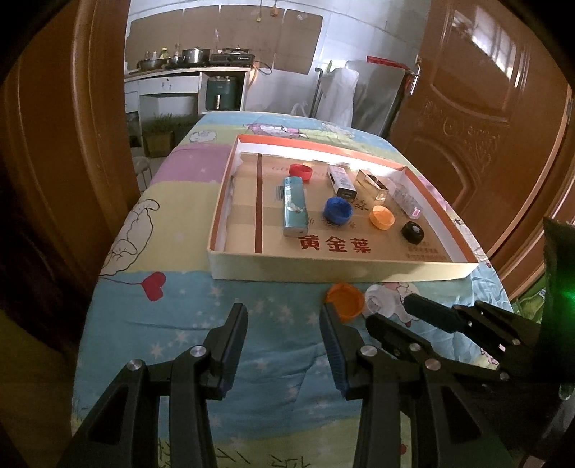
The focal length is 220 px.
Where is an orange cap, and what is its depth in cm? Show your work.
Pixel: (344, 301)
Opposite edges: (332, 285), (359, 315)
Apparent span = √((359 - 332)² + (315 - 285)²) = 40 px
True span ≈ 3.1 cm
Distance from the camera = focal length × true span / apparent span = 220 × 3.1 / 40 = 17.1 cm
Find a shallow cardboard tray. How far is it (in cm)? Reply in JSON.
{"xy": [323, 271], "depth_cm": 16.5}
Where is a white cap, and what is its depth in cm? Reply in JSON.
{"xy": [377, 299], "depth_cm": 16.8}
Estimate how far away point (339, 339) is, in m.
0.086
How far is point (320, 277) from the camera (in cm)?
17.1
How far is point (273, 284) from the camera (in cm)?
17.0
